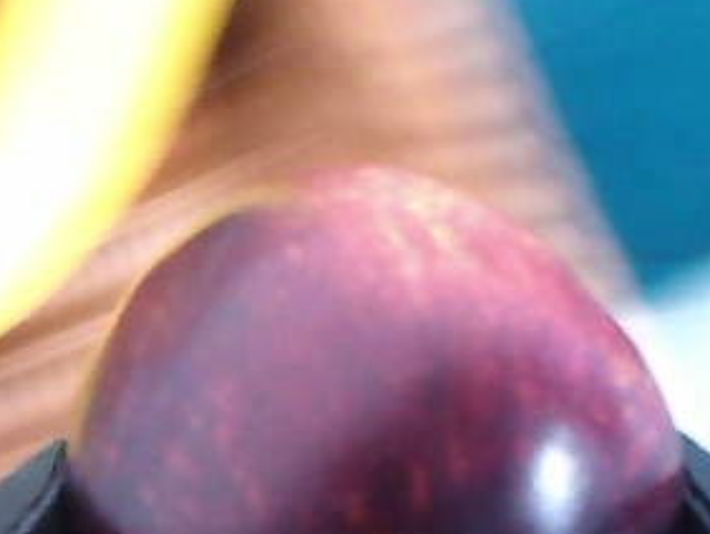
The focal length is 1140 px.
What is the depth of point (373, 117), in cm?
25.3
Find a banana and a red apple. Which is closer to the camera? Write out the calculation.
Banana: at (46, 112), depth ~ 23.1 cm
Red apple: at (378, 459), depth ~ 9.3 cm
Depths: 9.3 < 23.1
Closer to the camera: red apple
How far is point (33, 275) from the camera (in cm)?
23.4
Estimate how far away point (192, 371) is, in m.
0.101
